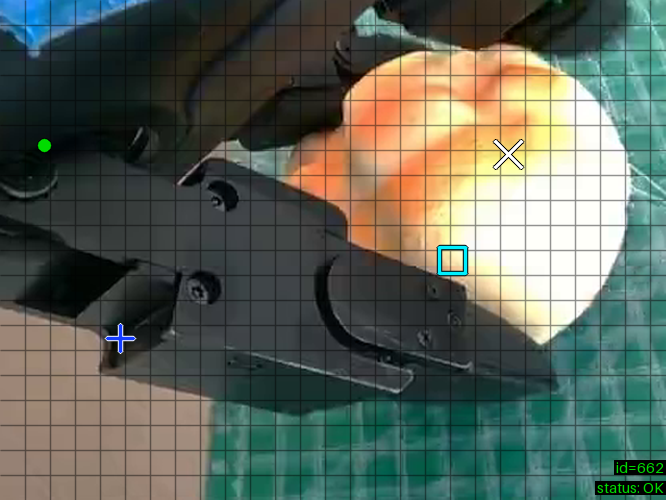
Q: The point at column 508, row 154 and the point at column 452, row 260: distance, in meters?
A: about 0.022 m
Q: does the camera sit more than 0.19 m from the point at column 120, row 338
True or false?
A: false
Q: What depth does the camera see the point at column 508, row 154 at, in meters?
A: about 0.110 m
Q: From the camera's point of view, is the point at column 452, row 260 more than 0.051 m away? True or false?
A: true
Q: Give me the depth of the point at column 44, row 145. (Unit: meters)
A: about 0.062 m
